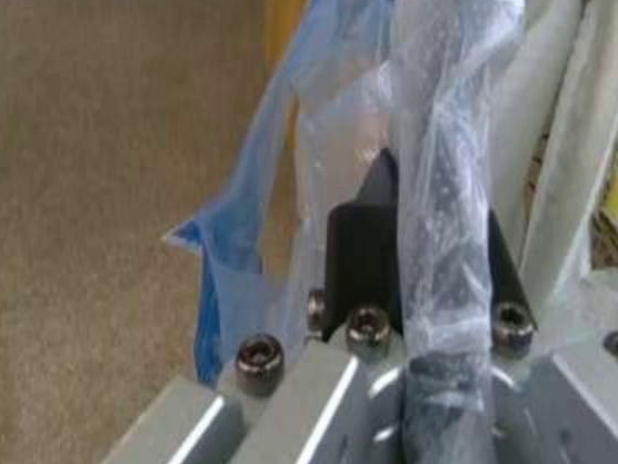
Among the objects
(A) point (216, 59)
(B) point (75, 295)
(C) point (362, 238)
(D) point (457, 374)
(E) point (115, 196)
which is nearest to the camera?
(D) point (457, 374)

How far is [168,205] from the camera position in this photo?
61.1cm

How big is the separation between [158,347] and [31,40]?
1.395ft

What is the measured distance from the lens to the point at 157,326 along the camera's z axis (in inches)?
20.79

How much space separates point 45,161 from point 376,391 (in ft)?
2.041

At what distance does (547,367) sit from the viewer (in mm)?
86

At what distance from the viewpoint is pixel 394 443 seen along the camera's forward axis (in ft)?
0.319

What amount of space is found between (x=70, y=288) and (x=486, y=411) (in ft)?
1.701

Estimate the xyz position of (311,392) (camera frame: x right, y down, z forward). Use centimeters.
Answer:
(0.1, 1.8, 8.3)

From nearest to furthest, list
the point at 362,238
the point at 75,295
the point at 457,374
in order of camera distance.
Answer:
the point at 457,374 → the point at 362,238 → the point at 75,295

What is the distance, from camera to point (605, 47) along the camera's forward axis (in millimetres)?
139

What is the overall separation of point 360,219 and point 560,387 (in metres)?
0.050

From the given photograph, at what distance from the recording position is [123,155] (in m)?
0.649

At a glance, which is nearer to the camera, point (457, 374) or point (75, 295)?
point (457, 374)

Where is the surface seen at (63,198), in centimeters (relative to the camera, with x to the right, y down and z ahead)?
(-25.9, -2.8, 60.4)

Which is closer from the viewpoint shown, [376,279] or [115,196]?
[376,279]

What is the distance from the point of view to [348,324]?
0.100m

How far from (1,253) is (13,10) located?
1.138 ft

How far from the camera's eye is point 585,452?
78 millimetres

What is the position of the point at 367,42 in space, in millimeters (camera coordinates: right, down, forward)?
(16, -39, 149)

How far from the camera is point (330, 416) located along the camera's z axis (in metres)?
0.079

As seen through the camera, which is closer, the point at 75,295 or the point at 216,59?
the point at 75,295

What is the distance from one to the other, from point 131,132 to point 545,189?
599 millimetres
